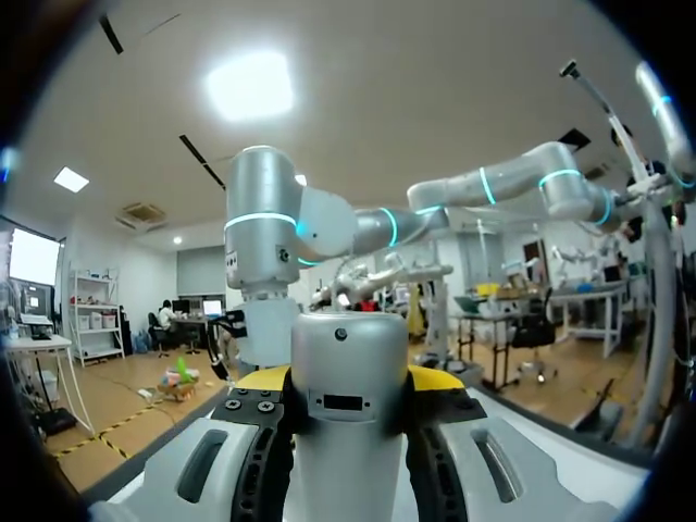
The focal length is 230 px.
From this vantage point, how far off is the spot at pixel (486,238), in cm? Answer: 427.3 cm
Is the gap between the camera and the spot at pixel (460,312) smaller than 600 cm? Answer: yes
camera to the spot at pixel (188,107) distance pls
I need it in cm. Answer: 121.6 cm
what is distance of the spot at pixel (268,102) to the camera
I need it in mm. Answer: 1423 mm
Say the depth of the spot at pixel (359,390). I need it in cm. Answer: 7.3 cm
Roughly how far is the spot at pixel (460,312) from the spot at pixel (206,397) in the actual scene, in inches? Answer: 113.9 in
